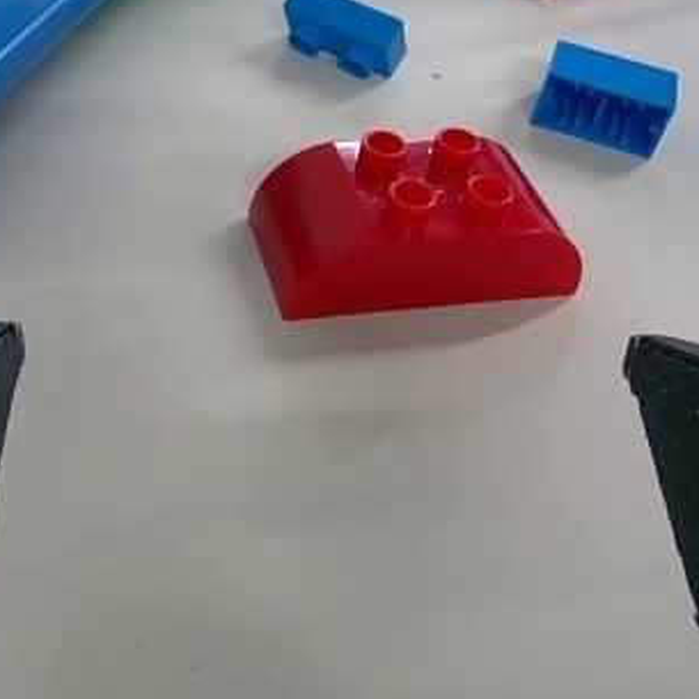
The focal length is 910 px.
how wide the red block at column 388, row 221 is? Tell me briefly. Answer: Something like 0.035 meters.
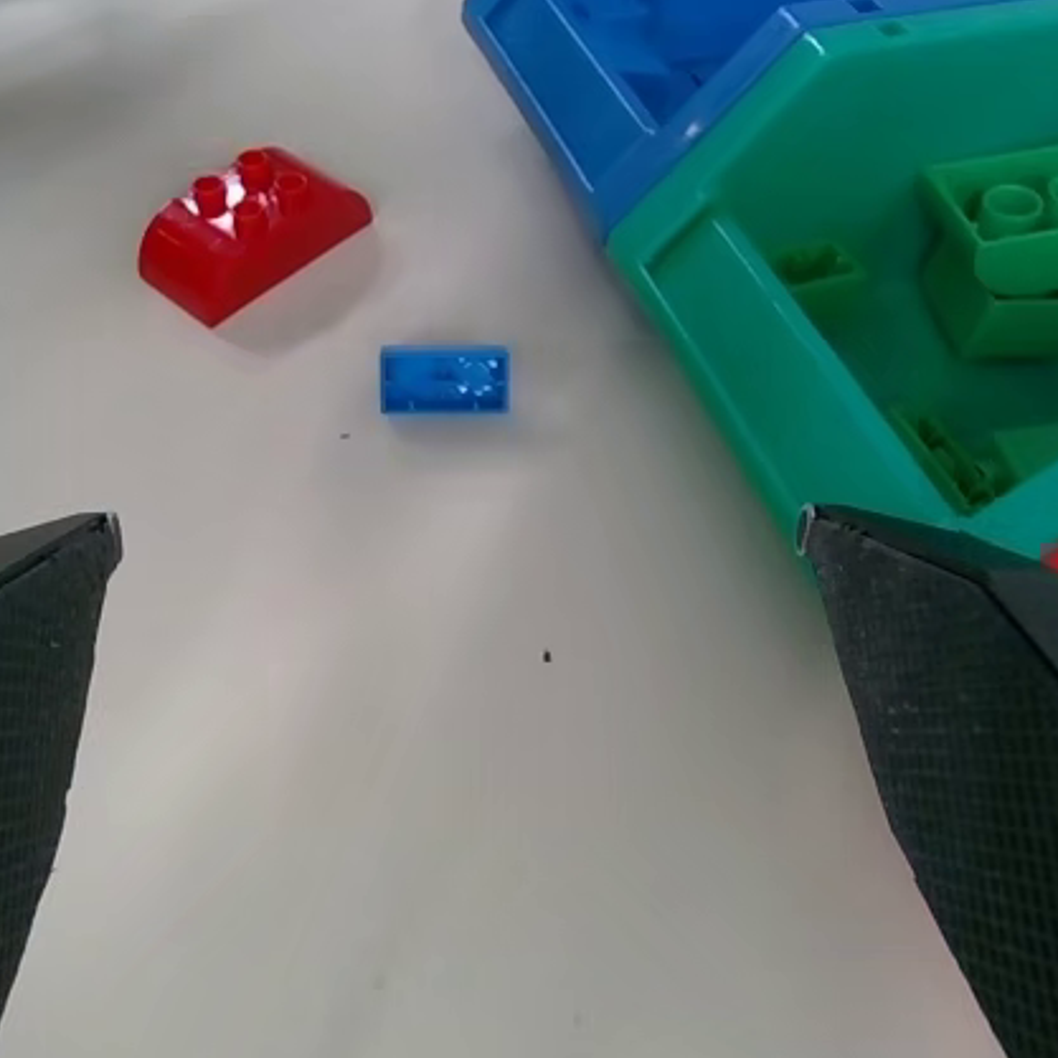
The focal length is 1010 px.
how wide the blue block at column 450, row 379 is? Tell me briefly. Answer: Something like 0.016 meters.
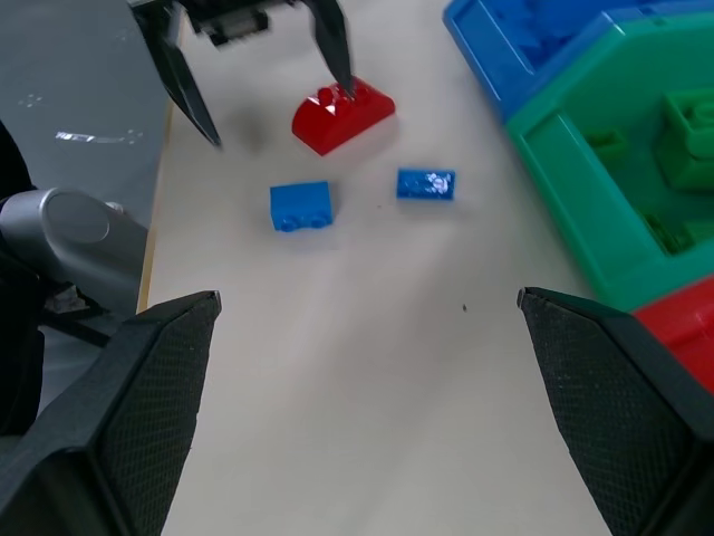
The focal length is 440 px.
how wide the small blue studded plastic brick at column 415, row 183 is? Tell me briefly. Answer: Something like 0.015 meters.
